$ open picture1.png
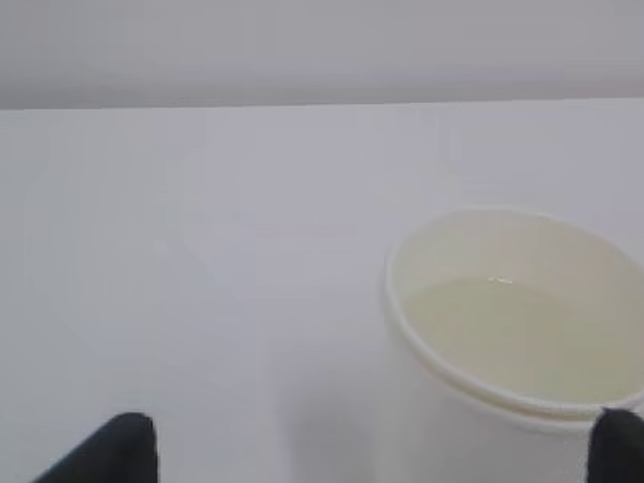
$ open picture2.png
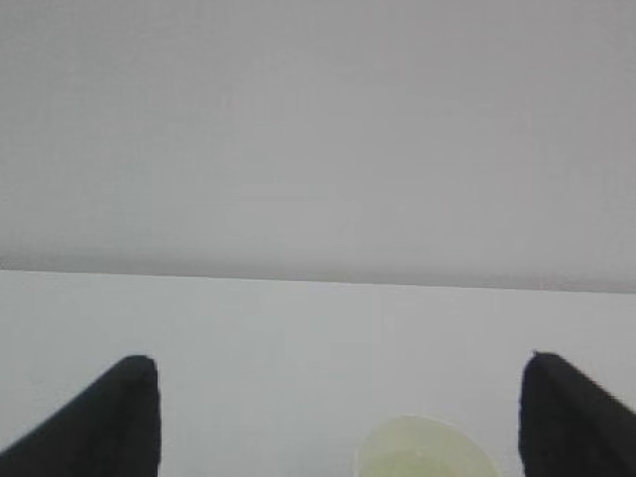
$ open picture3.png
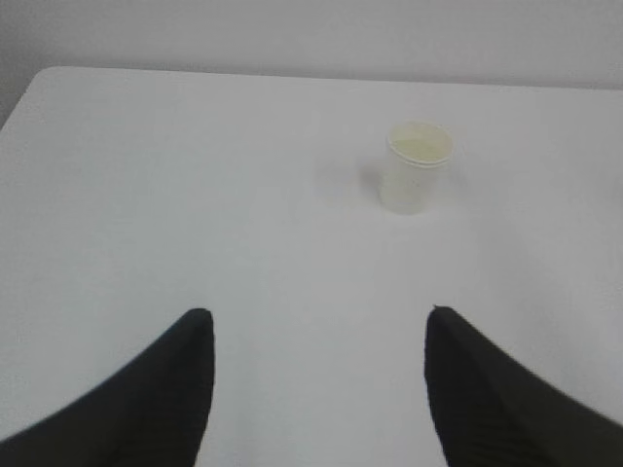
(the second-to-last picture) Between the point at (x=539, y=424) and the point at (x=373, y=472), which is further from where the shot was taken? The point at (x=373, y=472).
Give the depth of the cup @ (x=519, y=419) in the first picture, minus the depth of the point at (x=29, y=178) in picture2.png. -34 centimeters.
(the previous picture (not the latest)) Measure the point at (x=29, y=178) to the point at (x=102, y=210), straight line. Approximately 6 centimeters.
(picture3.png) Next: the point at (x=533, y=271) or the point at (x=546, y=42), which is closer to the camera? The point at (x=533, y=271).
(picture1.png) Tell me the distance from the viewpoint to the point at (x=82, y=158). Approximately 38 centimeters.
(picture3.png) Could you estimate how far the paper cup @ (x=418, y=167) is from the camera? Approximately 48 centimeters.
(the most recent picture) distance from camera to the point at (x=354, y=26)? Approximately 70 centimeters.
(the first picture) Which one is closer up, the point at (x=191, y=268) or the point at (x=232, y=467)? The point at (x=232, y=467).
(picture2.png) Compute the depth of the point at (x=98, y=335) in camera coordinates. Approximately 47 centimeters.
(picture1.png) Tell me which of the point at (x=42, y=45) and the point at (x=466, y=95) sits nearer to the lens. The point at (x=42, y=45).
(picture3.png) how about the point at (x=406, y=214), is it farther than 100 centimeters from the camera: No.
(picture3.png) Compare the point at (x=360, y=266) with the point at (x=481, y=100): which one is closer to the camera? The point at (x=360, y=266).
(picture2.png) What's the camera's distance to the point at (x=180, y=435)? Approximately 41 centimeters.
